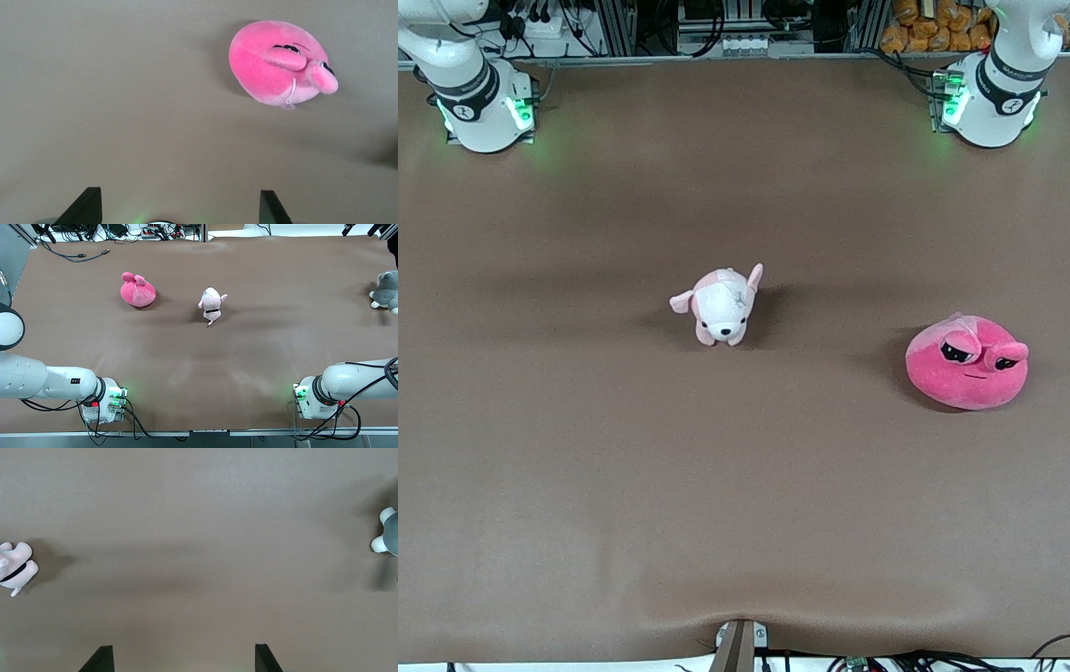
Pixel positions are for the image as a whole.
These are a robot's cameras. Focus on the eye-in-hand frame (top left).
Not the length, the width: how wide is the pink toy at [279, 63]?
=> About 6.2 inches
